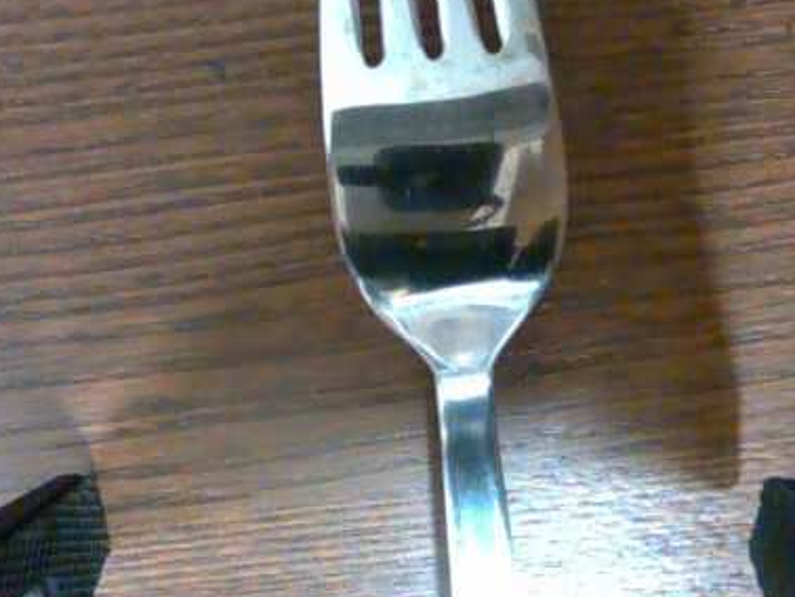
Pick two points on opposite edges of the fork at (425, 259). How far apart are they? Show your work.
Actual span ≈ 2.4 cm
Opposite edges: (349, 266), (560, 247)
Span in pixels = √((560 - 349)² + (266 - 247)²) = 212 px
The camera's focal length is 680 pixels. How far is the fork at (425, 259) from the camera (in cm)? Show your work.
Distance from the camera = focal length × actual span / span in pixels = 680 × 2.4 / 212 = 7.7 cm
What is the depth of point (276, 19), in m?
0.087
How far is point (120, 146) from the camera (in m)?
0.089
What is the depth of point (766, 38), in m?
0.092
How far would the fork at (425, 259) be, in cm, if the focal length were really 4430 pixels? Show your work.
Distance from the camera = focal length × actual span / span in pixels = 4430 × 2.4 / 212 = 50.2 cm
